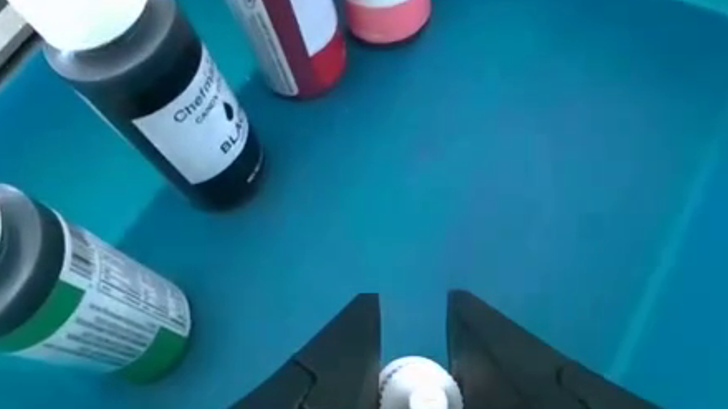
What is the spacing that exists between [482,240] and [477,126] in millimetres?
45

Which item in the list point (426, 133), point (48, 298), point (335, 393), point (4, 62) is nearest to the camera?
point (335, 393)

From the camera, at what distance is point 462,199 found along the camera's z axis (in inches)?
7.31

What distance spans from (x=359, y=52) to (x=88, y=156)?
10.8 centimetres

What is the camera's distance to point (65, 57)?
0.12 metres

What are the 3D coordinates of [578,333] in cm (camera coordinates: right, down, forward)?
(6.5, 3.9, 16.1)

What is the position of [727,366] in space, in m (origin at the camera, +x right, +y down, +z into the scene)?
(0.077, 0.034, 0.110)

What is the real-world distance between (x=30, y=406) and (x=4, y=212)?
0.07m

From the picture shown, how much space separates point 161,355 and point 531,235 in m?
0.12

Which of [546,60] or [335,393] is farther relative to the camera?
[546,60]

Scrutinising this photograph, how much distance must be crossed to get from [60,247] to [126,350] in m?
0.04

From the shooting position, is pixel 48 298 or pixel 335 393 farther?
pixel 48 298

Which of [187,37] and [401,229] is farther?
[401,229]

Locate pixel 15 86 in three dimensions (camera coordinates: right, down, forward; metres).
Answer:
(-0.095, -0.032, 0.148)

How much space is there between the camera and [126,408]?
6.65 inches

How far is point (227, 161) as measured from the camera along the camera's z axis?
166 mm

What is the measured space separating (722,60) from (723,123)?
27mm

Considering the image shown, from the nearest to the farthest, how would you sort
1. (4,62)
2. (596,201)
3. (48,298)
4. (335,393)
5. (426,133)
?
(335,393)
(48,298)
(596,201)
(426,133)
(4,62)

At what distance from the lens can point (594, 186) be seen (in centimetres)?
18.0

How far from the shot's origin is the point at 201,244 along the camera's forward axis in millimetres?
192

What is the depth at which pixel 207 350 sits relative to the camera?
0.18 metres

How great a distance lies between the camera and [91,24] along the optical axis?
114 mm

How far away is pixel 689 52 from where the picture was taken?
19.7cm
